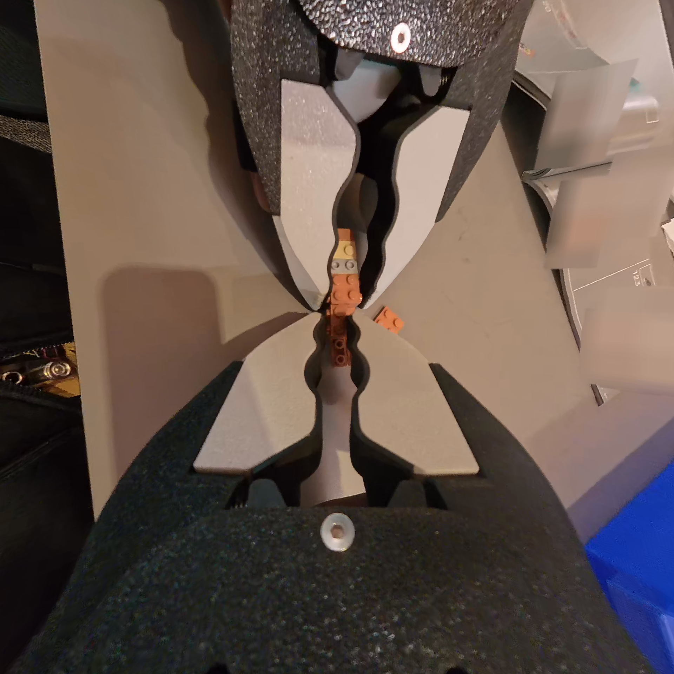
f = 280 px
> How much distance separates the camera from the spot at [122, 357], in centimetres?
around 13.0 cm
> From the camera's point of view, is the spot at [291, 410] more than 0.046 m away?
yes
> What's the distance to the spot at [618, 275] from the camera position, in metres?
around 0.246 m
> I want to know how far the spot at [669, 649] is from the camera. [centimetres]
around 15.5 cm
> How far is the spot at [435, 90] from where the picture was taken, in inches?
around 3.8 in
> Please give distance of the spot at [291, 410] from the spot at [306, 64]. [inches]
around 4.0 in
